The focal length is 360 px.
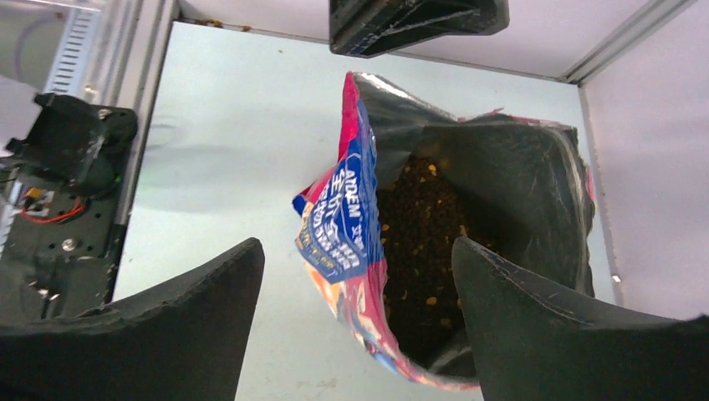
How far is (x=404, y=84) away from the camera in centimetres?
59.2

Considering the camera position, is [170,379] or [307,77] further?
[307,77]

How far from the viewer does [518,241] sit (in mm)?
343

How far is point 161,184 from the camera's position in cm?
47.2

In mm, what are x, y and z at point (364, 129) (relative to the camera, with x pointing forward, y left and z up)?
(201, -4, 40)

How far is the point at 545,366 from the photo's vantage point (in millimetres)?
75

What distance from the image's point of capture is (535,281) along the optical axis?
9.5 cm

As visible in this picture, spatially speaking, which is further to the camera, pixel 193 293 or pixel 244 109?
pixel 244 109

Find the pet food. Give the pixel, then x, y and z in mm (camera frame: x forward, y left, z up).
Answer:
[419,242], at (381, -65, -44)

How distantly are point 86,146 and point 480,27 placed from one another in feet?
1.251

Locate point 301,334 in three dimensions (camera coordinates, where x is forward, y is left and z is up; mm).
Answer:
(453, 71, -169)

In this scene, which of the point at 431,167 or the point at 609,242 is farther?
the point at 609,242

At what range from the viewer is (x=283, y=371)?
43.7 centimetres

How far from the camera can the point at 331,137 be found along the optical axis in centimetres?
53.6

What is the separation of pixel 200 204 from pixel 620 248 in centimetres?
64.8

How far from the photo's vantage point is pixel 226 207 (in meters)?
0.479

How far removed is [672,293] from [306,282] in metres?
0.507

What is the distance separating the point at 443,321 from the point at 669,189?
1.365ft
